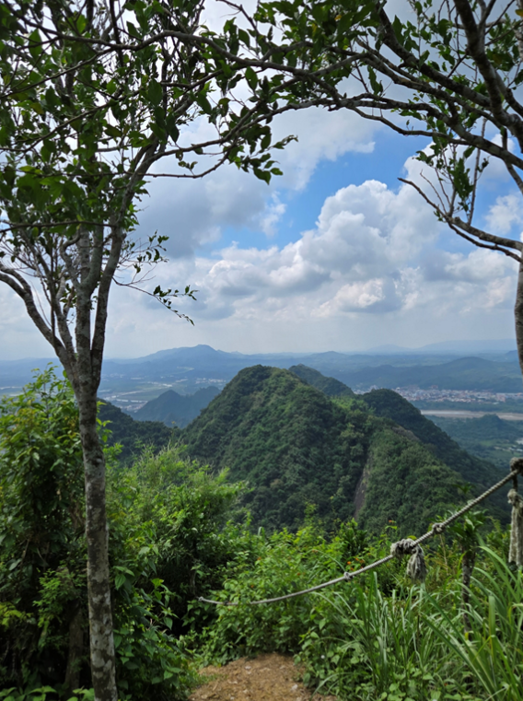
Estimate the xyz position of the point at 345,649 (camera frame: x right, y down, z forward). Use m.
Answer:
(0.60, 2.12, 3.44)

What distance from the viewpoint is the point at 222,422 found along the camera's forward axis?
1215 inches

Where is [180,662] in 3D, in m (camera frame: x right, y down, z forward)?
(-0.55, 2.13, 3.37)

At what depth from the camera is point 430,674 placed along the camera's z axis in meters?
2.82

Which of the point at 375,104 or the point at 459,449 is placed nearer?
the point at 375,104

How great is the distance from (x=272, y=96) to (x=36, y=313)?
1.63m

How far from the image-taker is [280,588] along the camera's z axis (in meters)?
4.46

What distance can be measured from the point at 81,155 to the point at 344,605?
377cm

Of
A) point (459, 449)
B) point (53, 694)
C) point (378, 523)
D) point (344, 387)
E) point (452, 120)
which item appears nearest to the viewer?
point (452, 120)

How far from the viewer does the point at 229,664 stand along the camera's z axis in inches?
170

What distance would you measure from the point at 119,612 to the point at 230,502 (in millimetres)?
4602

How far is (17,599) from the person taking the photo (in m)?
3.02

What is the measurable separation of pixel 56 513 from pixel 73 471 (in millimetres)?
307

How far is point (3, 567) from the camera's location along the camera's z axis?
3.01 meters

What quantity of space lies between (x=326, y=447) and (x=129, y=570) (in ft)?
81.0

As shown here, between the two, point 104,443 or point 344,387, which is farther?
point 344,387

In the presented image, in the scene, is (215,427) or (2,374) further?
(2,374)

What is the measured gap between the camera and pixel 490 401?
55367mm

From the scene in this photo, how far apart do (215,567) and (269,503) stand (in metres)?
16.1

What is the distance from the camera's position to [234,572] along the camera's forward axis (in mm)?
5844

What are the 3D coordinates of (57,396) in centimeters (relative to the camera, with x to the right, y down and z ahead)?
(-146, 33, 349)

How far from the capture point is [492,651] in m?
2.58

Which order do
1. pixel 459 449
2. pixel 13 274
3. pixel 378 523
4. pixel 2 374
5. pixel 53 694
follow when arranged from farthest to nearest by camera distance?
pixel 2 374
pixel 459 449
pixel 378 523
pixel 53 694
pixel 13 274
